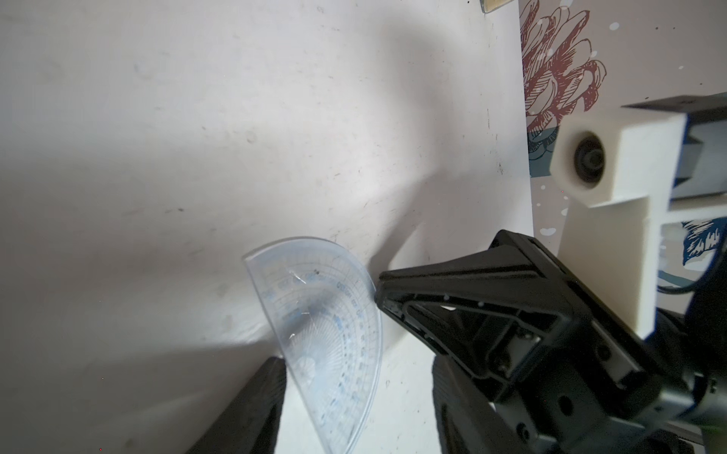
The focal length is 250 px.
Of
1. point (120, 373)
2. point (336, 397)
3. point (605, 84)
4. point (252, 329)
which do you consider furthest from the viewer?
point (605, 84)

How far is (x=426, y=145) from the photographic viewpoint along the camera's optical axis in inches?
7.29

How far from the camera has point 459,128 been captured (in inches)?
9.20

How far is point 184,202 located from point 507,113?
0.42 m

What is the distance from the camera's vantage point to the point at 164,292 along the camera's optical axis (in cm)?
7.3

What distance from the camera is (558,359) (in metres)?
0.10

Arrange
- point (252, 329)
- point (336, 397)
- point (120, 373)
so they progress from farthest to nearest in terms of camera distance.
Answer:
point (336, 397)
point (252, 329)
point (120, 373)

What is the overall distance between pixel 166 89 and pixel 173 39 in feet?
0.05

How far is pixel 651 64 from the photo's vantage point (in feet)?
1.33

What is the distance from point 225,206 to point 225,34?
0.05 metres

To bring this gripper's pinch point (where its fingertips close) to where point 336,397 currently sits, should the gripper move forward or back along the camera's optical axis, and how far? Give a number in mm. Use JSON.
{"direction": "forward", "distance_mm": 25}

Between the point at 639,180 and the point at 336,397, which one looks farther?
the point at 336,397

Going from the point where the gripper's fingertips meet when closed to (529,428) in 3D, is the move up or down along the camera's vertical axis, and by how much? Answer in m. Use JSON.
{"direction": "down", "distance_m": 0.030}

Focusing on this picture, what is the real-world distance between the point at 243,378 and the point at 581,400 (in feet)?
0.41

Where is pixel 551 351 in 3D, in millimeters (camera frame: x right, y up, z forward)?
(77, -49, 102)

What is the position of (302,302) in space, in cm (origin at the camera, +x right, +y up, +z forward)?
(-2.4, -3.1, 10.7)

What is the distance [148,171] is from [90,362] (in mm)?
47

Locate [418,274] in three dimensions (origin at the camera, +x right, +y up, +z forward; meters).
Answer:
(0.028, -0.023, 0.122)

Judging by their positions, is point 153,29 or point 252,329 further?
point 252,329

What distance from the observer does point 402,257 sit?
0.16m

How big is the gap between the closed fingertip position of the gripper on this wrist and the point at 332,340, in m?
0.03

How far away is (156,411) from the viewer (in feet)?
0.23

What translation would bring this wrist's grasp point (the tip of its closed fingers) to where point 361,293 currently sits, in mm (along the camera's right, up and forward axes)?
(1, 16, 38)

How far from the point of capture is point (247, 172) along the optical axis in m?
0.09

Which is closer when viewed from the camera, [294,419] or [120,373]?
[120,373]

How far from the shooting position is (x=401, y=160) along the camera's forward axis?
159mm

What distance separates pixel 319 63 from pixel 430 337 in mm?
129
